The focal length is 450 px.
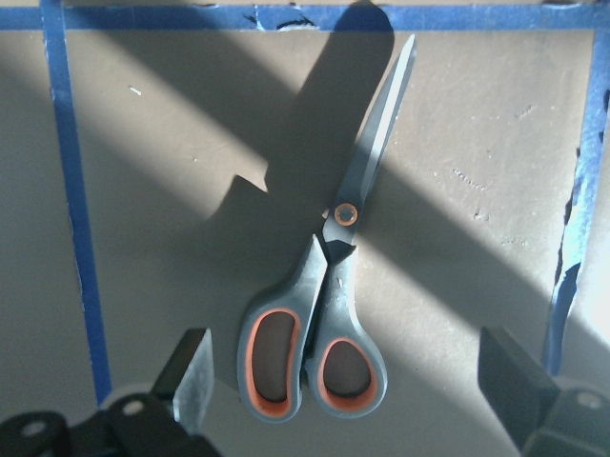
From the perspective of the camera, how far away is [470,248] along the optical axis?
210mm

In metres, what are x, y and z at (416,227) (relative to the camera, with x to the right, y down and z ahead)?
(0.048, 0.000, 0.209)

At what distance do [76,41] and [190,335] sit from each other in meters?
0.15

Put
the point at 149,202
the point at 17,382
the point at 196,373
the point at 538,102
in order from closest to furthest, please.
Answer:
the point at 196,373 < the point at 538,102 < the point at 149,202 < the point at 17,382

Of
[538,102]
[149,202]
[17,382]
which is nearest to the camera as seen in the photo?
[538,102]

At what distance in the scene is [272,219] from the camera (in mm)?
213

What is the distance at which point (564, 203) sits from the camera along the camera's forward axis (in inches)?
7.95

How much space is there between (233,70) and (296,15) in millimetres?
36

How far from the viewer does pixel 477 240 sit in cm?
20.9

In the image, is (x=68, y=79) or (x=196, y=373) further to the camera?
(x=68, y=79)

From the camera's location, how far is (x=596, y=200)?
201 mm

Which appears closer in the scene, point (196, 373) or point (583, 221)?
point (196, 373)

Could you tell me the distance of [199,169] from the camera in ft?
0.69

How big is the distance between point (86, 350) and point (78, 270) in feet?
0.15

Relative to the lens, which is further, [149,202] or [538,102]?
[149,202]

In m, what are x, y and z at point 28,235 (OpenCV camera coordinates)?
(-0.143, 0.004, 0.223)

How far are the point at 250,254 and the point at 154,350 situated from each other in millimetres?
76

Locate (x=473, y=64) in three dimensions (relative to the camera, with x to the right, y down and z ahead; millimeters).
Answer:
(68, -69, 189)

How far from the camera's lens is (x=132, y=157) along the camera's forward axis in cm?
21.0

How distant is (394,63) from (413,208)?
2.54 inches

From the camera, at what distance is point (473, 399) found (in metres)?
0.23

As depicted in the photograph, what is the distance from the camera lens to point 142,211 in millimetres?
217

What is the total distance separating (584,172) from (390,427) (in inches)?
6.28
